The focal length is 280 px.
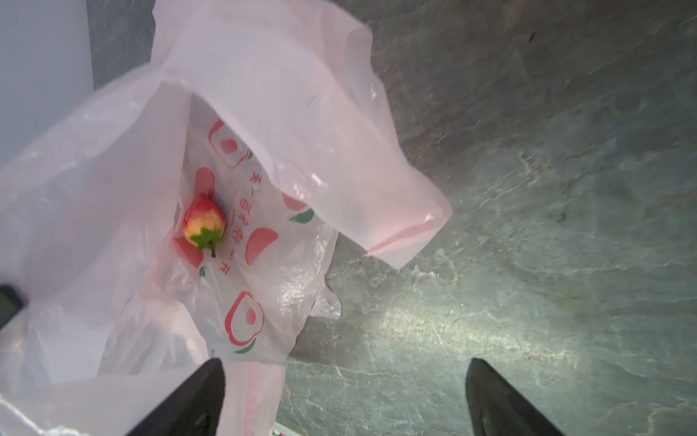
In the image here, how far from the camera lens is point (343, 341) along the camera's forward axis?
0.29 metres

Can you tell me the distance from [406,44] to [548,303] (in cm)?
21.4

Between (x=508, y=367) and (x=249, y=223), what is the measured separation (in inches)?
11.26

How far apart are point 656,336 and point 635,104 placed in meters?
0.13

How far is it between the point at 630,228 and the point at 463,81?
0.458ft

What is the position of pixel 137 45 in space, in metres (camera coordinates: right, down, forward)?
(-0.340, -0.258, 0.442)

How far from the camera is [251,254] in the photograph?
0.34 m

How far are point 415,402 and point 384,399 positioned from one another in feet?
0.10

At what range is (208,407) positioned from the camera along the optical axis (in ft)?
0.28

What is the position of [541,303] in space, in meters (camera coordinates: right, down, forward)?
(0.136, 0.056, 0.203)

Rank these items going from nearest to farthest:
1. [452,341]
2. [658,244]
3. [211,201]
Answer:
[658,244]
[452,341]
[211,201]

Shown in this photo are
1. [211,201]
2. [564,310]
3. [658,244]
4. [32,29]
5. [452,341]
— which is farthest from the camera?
[32,29]

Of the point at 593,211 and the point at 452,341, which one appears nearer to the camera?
the point at 593,211

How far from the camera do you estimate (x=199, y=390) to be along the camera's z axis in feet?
0.26

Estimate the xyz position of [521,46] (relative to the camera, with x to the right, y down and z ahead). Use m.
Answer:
(0.119, -0.111, 0.197)

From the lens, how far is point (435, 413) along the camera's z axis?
0.806ft

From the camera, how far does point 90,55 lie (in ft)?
1.79

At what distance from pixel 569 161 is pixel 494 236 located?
6.5cm

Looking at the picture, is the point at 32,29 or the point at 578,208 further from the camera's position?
the point at 32,29

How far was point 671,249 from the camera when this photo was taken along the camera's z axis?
17.0cm

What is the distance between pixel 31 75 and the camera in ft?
1.61

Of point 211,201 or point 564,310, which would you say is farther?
point 211,201

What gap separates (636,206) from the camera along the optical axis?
0.18 m
